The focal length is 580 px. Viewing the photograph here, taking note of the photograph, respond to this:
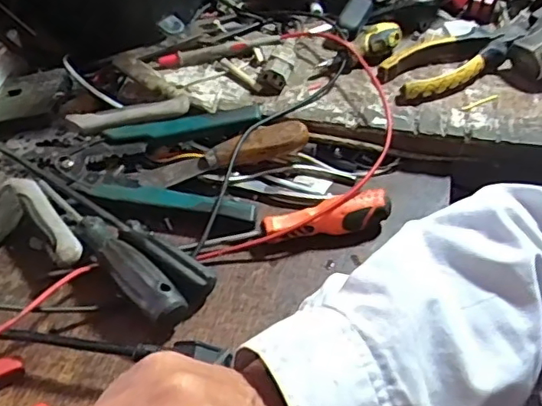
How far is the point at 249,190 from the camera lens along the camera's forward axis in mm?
456

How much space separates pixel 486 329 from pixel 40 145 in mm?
356

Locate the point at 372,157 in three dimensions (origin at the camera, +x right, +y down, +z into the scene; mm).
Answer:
(83, -38, 478)

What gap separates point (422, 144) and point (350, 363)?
0.844 ft

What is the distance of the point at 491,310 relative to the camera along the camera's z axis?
314mm

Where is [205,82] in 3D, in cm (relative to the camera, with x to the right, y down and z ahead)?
(-5.8, -10.7, 51.8)

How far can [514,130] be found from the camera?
467mm

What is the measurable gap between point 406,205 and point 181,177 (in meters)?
0.178

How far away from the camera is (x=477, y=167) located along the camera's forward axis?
1.564ft

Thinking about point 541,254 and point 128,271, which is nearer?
point 541,254

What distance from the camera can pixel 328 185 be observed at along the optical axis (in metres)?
0.470

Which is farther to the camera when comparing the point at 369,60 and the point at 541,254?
the point at 369,60

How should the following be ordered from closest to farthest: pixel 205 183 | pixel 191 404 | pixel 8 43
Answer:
1. pixel 191 404
2. pixel 205 183
3. pixel 8 43

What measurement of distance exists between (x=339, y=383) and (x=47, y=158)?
309 millimetres

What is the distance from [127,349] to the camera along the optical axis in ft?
1.101

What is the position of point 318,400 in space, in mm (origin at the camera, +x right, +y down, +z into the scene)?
(20, 83, 247)

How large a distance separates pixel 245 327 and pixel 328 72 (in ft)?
0.842

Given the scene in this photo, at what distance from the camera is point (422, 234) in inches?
13.37

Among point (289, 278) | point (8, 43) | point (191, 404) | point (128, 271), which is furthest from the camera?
point (8, 43)

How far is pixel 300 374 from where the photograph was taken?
0.254 metres

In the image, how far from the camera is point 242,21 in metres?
0.584

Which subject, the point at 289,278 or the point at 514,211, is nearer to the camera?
the point at 514,211

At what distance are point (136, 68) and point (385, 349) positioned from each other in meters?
0.329
